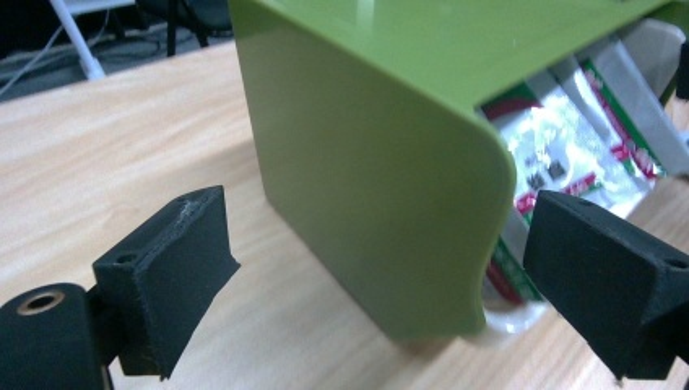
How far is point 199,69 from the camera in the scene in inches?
13.63

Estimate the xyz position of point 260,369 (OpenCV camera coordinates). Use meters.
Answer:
(-0.038, 0.080, 0.160)

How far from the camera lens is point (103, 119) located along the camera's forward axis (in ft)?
0.941

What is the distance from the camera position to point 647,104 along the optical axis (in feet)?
0.485

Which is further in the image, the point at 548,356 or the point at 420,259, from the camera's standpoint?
the point at 548,356

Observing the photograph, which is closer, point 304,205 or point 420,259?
point 420,259

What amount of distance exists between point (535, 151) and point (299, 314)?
13.3cm

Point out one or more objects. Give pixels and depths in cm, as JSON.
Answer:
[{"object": "green drawer box", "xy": [366, 163], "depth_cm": 11.7}]

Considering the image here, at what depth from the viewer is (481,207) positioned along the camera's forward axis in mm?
84

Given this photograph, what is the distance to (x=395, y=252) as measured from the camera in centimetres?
12.7

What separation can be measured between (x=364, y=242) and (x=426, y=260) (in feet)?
0.116

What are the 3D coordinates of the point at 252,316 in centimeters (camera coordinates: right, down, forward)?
(-4.6, 6.1, 17.8)

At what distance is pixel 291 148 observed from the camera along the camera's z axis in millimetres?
160

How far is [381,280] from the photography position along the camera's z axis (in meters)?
0.147

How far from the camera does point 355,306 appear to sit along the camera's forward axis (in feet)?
0.599

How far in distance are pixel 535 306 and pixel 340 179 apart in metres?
0.081

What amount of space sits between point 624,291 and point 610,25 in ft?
0.320

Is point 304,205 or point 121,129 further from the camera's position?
point 121,129
